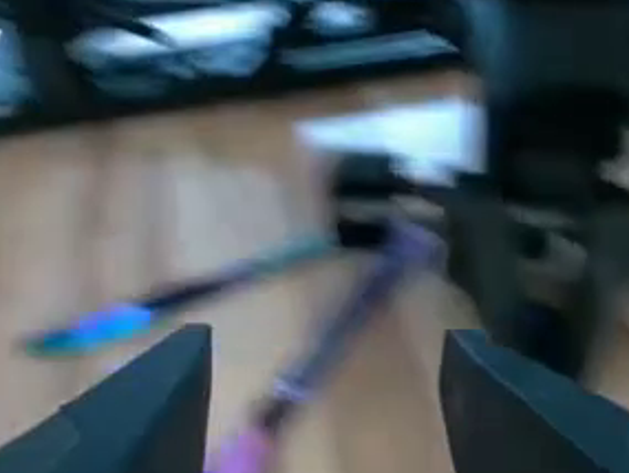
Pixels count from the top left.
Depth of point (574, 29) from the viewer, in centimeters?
Approximately 26.1 cm.
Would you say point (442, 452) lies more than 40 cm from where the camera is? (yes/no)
no
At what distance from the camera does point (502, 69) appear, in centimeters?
26.8 cm from the camera.
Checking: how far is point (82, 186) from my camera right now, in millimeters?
Approximately 426 mm.
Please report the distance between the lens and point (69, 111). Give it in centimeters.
Estimated at 47.7 cm.
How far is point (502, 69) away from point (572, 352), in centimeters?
They're about 10.8 cm apart.
